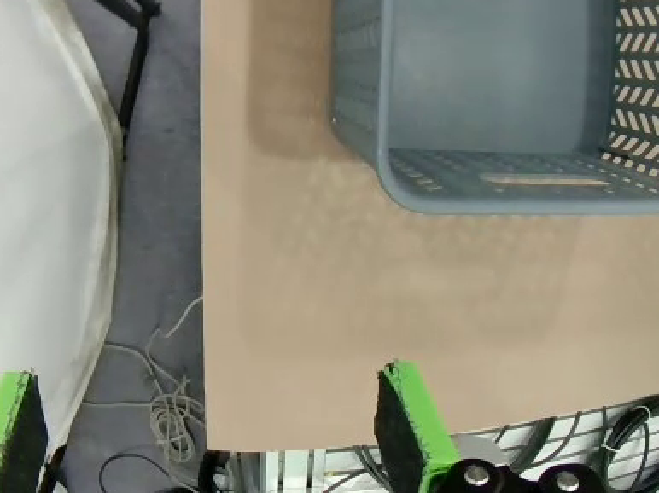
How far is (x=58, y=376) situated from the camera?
977 millimetres

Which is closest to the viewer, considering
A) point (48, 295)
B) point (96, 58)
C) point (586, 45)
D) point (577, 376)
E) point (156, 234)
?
point (586, 45)

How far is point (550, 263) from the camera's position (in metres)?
0.427

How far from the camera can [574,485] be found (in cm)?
9.9

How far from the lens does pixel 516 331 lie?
0.436 m

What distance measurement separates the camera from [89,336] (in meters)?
1.170

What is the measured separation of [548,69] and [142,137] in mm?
969

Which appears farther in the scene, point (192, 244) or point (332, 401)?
point (192, 244)

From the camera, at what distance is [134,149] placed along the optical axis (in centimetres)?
119.3

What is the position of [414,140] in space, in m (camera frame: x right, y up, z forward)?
(0.052, 0.064, 0.373)

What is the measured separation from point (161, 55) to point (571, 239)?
3.156ft

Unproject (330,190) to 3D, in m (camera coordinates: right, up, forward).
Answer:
(0.001, 0.034, 0.375)

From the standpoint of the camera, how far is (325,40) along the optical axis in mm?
348

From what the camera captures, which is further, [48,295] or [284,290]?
[48,295]

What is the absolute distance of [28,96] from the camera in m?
0.728

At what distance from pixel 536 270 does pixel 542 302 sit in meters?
0.027

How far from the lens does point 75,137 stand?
938mm

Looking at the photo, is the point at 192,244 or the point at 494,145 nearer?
the point at 494,145

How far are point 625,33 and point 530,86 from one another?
0.270ft

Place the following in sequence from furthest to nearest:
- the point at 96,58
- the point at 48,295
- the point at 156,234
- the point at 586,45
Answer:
the point at 156,234 → the point at 96,58 → the point at 48,295 → the point at 586,45

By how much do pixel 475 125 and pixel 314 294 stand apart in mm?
147

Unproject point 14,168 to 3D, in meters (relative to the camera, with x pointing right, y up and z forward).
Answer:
(-0.375, 0.091, 0.670)

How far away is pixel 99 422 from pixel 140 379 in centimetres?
15.0
